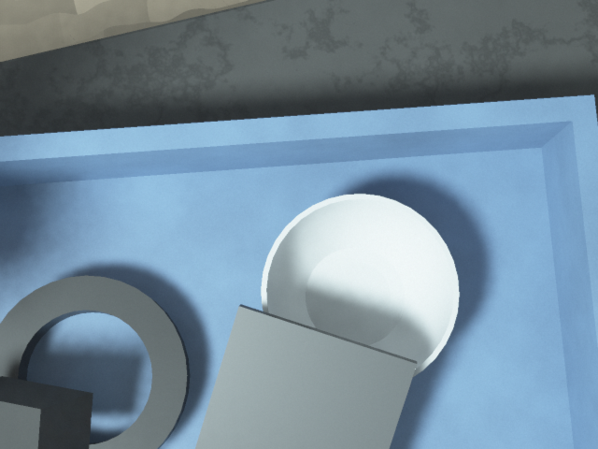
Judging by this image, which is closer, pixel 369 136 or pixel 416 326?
pixel 369 136

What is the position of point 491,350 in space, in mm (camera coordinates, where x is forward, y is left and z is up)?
(678, -114, -75)

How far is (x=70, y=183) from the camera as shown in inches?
27.00

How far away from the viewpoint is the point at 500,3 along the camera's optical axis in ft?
2.33

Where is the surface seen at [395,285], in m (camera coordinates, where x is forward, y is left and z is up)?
(0.678, -0.058, -0.036)

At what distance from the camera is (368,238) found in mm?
676

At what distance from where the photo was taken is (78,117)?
0.69m

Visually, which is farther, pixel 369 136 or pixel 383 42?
pixel 383 42

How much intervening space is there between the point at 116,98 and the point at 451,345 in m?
0.25

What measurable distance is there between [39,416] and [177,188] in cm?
17.3

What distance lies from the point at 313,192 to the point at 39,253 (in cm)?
16.8

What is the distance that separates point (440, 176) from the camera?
692 mm

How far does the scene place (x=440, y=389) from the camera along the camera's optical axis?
0.67 m

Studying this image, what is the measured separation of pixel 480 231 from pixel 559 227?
1.86 inches

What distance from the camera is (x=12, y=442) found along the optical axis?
1.908 ft

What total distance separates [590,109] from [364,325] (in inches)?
7.07

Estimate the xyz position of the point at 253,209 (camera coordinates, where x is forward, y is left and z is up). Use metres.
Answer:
(0.686, 0.027, 0.009)

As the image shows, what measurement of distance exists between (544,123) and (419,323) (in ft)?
0.45

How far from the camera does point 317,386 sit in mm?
623

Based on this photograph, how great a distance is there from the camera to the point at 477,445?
0.67 meters
